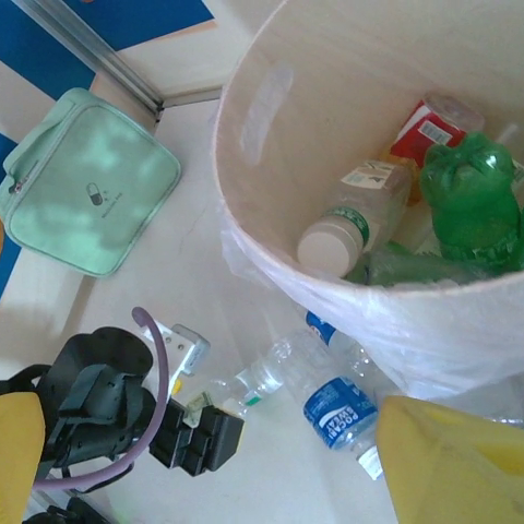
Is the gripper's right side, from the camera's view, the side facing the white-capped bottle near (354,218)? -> Yes.
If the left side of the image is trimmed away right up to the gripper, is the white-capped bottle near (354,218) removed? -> No.
